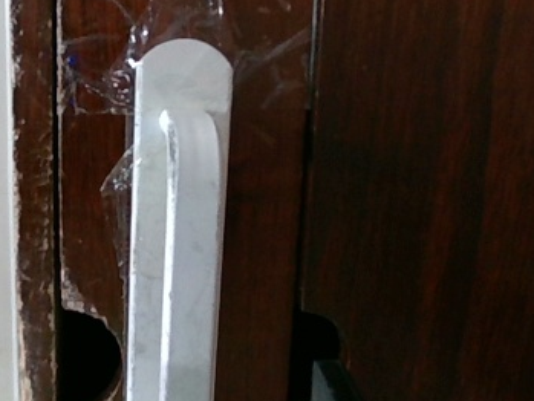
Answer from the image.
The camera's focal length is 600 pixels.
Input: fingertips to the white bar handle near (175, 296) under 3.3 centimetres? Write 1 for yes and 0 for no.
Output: 1
